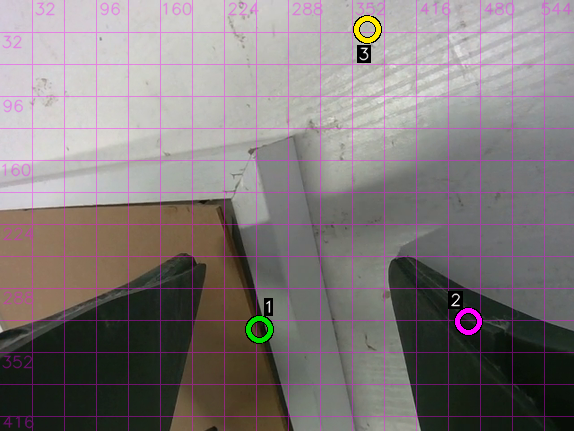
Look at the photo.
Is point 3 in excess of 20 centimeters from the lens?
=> No
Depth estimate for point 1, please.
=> Around 17.3 centimeters
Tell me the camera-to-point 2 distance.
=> Around 8.3 centimeters
